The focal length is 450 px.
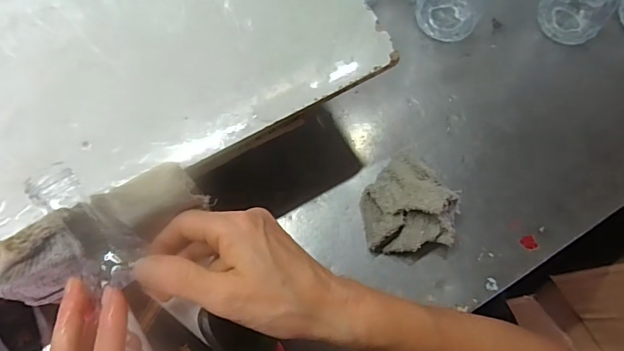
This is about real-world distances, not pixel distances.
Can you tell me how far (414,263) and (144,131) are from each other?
260 mm

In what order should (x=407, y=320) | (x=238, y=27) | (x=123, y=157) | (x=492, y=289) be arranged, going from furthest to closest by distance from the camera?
(x=492, y=289) > (x=238, y=27) > (x=123, y=157) > (x=407, y=320)

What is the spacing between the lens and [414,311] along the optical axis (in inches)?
11.05

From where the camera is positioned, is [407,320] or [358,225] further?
[358,225]

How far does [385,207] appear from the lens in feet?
1.377

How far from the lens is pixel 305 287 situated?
0.848 feet

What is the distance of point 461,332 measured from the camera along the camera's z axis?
288 mm

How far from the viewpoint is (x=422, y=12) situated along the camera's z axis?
0.493 metres

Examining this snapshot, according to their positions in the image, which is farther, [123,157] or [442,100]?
[442,100]

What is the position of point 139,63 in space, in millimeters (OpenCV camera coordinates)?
(-129, -84, 338)

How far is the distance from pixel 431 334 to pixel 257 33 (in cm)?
24.8

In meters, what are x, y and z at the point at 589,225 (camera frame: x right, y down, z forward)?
(0.270, 0.049, 0.438)

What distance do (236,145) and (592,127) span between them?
0.394m

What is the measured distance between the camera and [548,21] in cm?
49.6

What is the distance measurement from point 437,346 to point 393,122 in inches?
9.54

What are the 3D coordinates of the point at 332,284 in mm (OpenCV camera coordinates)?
(12, 65, 269)

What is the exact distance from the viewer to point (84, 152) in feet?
1.018

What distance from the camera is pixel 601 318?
631 millimetres

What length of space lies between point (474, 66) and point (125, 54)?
1.165ft

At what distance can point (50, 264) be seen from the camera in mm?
265

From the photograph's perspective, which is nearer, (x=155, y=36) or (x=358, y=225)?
(x=155, y=36)

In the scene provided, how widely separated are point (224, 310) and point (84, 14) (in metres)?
0.254

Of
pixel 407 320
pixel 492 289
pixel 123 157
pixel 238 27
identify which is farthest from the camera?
pixel 492 289
